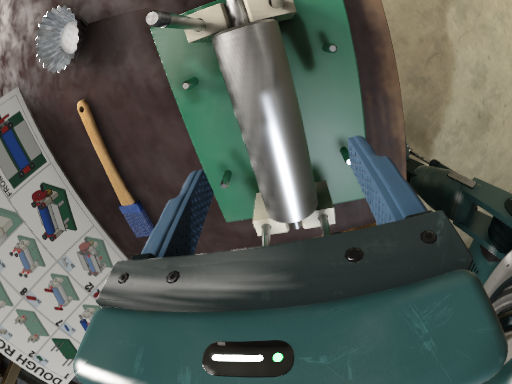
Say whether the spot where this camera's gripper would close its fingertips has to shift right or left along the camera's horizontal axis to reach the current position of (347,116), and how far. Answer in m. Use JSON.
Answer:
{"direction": "right", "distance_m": 0.072}

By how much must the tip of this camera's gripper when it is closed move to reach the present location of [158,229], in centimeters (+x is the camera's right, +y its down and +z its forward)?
(-5.9, 3.4, -3.9)

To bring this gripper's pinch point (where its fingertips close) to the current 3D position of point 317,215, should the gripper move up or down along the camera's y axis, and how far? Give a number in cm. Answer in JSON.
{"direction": "down", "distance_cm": 3.7}

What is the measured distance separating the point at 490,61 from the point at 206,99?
1.496 metres

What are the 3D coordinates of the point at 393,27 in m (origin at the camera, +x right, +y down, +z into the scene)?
(0.589, -0.705, 0.788)

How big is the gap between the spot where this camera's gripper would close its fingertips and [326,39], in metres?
0.124

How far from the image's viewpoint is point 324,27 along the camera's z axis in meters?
0.171

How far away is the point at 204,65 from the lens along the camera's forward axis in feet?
0.647

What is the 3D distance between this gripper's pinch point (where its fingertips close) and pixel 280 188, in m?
0.040

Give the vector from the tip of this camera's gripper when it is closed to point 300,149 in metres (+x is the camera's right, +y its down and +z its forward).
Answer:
(0.020, -0.015, 0.026)

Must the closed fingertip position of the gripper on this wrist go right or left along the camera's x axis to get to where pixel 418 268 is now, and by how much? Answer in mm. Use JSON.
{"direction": "right", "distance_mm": 25}

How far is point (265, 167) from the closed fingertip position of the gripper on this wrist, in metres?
0.031

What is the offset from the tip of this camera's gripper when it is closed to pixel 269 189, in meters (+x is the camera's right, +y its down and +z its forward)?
(-0.002, 0.014, 0.042)

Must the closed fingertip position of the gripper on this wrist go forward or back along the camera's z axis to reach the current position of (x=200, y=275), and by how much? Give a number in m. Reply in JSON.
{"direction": "back", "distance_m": 0.086}

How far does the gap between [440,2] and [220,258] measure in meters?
1.353

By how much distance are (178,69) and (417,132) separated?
4.047ft

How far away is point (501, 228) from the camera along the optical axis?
0.344 m

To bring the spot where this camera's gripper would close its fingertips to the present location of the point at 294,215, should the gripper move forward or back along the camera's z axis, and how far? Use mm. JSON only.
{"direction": "forward", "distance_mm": 51}

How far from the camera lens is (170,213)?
12.1 centimetres

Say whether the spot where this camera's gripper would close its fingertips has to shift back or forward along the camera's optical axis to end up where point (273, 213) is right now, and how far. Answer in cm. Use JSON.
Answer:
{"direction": "forward", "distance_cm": 5.8}
